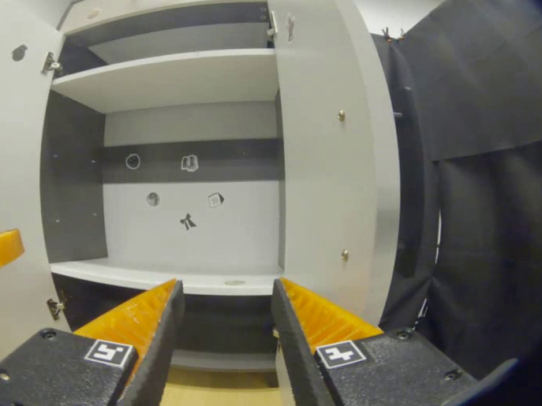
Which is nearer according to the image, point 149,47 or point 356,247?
point 356,247

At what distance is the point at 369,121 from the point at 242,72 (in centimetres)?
40.4

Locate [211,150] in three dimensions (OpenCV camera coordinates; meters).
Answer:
(-0.146, -0.148, 0.601)

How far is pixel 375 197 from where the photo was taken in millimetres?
112

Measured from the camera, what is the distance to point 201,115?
589 mm

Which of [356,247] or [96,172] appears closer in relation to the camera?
[356,247]

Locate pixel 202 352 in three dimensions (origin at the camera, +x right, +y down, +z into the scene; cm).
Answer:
(-13.3, 38.7, 46.2)

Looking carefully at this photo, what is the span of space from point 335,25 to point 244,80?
1.290ft

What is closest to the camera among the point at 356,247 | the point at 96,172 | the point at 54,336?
the point at 54,336

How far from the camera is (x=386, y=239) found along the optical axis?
11.3cm

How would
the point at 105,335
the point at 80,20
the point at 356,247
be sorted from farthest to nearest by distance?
the point at 80,20 → the point at 356,247 → the point at 105,335

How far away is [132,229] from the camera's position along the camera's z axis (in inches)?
23.77

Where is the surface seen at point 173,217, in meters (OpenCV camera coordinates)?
(-0.245, 0.046, 0.610)

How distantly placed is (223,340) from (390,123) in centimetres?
59.1

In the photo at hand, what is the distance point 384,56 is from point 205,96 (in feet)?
3.25

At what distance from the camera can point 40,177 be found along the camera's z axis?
344mm

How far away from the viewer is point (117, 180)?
589 mm

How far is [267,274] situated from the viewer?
502 mm

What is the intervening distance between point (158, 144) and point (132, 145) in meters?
0.08

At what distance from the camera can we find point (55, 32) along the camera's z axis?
27.6 centimetres

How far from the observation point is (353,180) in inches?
5.42

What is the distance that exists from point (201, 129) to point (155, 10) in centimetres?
35.6

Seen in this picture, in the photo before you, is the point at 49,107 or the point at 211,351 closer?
the point at 49,107
